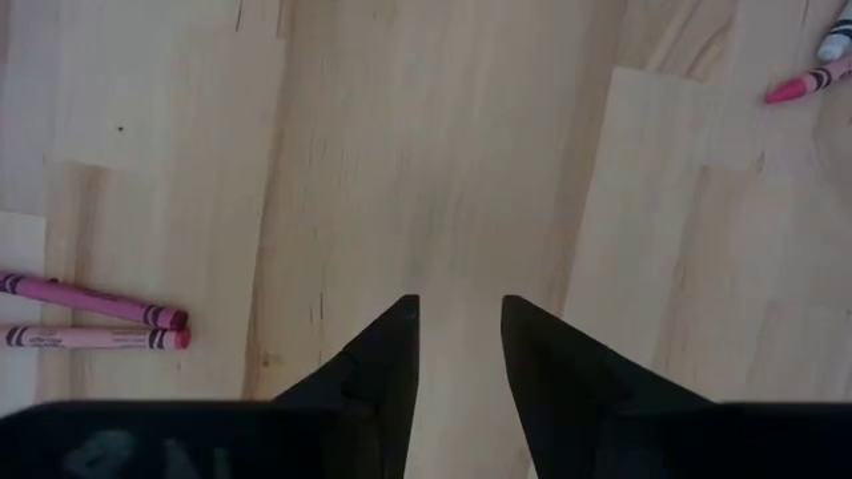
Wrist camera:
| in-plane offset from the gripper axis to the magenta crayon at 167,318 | 12.4 cm left / 3.9 cm down |
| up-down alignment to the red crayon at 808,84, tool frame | 5.7 cm up |
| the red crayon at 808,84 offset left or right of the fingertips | 14.7 cm right |
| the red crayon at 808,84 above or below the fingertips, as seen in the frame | above |
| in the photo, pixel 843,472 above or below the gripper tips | below |
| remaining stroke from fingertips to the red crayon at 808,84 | 9.4 cm |
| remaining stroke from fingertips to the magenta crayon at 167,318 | 6.6 cm |
